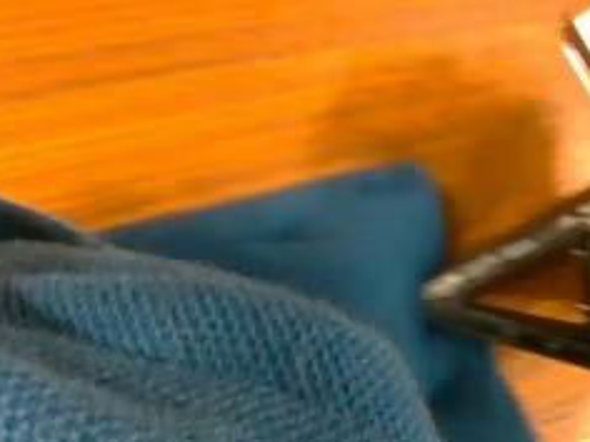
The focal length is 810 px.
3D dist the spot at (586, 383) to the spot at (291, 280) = 13.5 centimetres
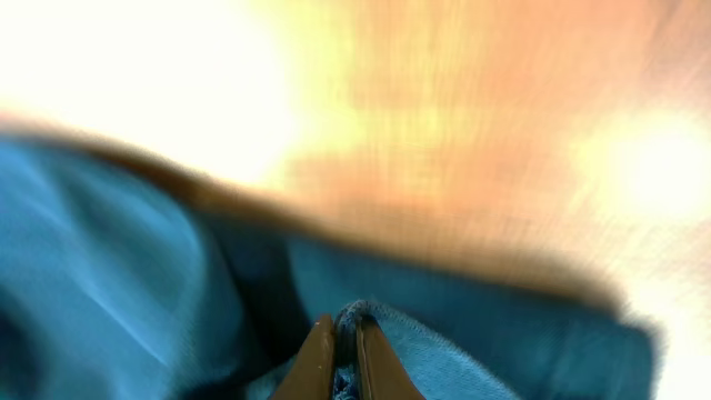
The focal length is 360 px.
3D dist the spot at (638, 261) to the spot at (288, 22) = 18.4 centimetres
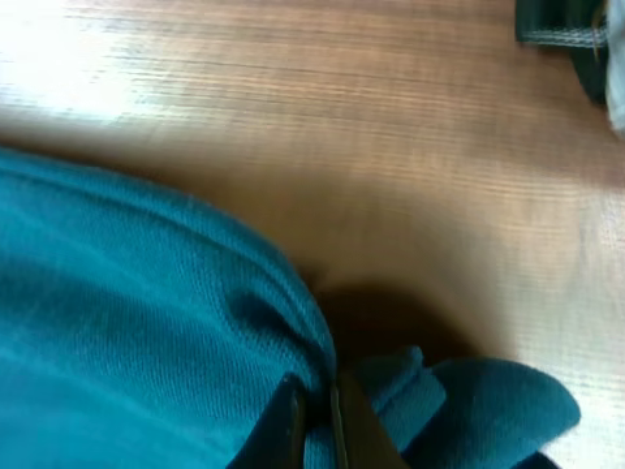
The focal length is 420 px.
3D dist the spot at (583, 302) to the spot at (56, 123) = 22.9 centimetres
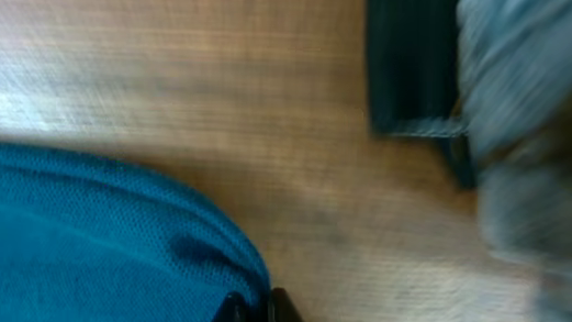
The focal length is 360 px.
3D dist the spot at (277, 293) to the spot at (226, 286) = 3.4 centimetres
